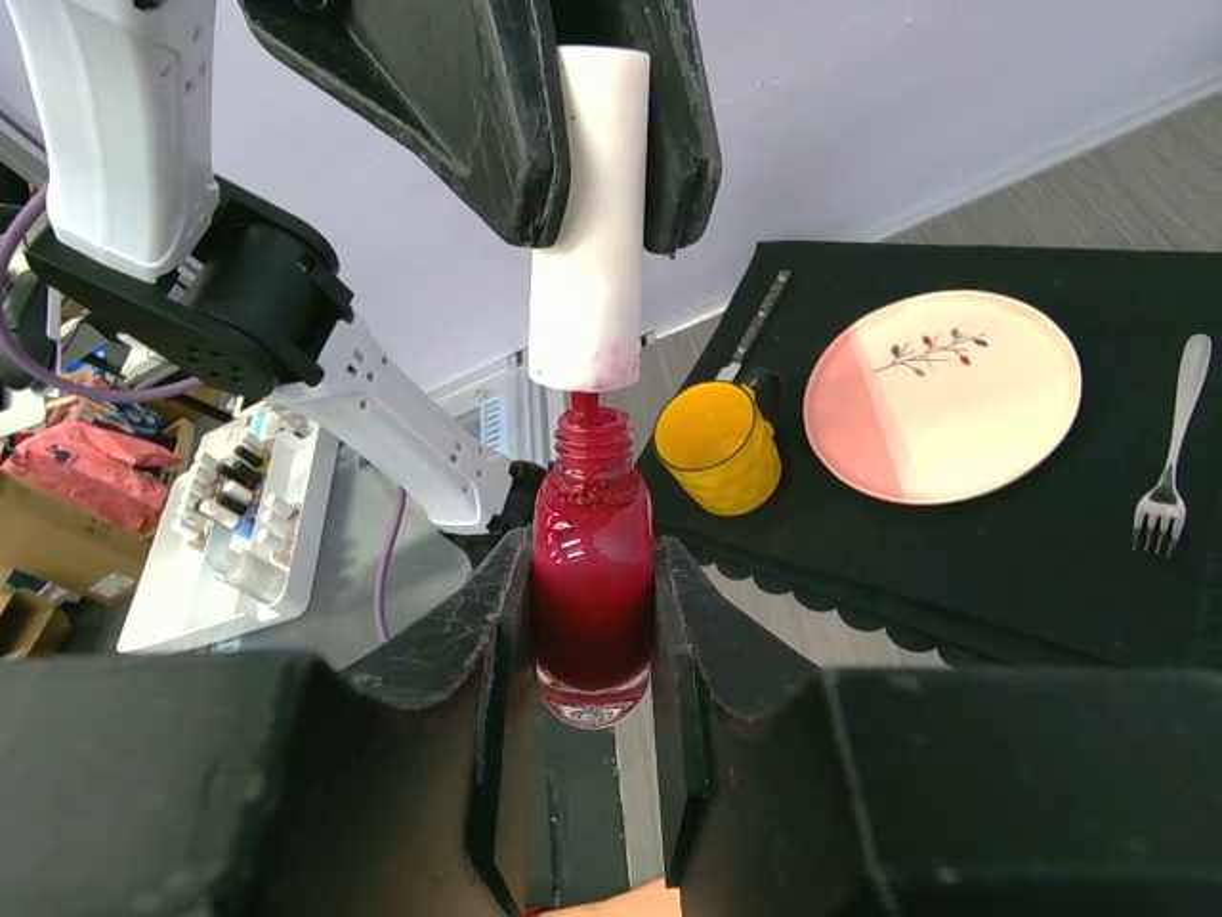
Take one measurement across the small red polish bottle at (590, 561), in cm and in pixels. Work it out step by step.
Physical size ≈ 2.0 cm
Opposite edges: (531, 561), (653, 561)
Apparent size = 653 − 531 = 122 px
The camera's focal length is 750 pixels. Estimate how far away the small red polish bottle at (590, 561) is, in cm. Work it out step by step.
Distance = focal length × physical size ÷ apparent size = 750 × 2.0 ÷ 122 = 12.3 cm
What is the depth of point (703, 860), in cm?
5.7
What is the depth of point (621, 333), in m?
0.106
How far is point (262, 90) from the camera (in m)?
0.645
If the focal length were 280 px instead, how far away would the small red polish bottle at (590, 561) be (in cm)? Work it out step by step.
Distance = focal length × physical size ÷ apparent size = 280 × 2.0 ÷ 122 = 4.6 cm
